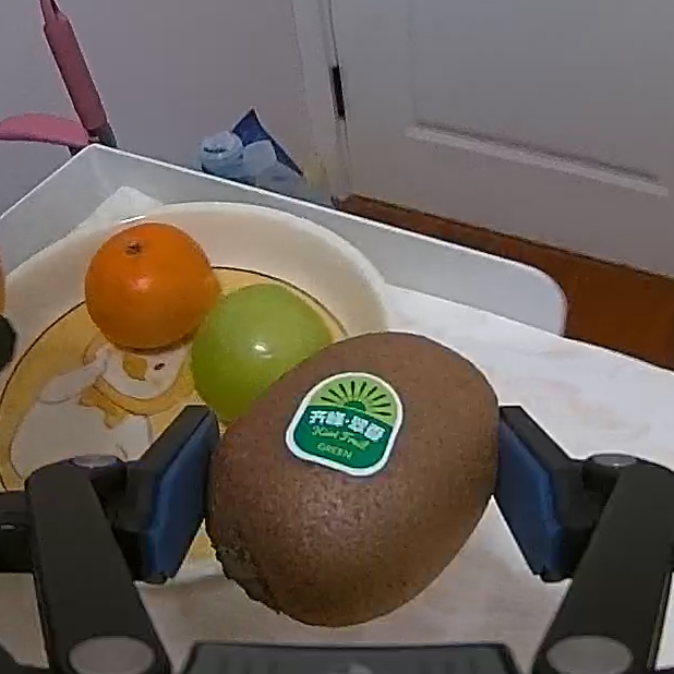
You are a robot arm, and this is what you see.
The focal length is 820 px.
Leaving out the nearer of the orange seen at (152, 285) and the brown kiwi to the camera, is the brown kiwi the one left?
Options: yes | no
no
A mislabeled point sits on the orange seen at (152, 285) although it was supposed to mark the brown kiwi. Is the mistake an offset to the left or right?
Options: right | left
left
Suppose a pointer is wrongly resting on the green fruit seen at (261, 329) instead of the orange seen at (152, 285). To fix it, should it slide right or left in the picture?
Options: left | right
left
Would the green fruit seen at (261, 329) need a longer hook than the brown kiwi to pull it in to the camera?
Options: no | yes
yes
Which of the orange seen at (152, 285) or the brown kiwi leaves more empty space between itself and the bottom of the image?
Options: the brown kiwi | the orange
the orange
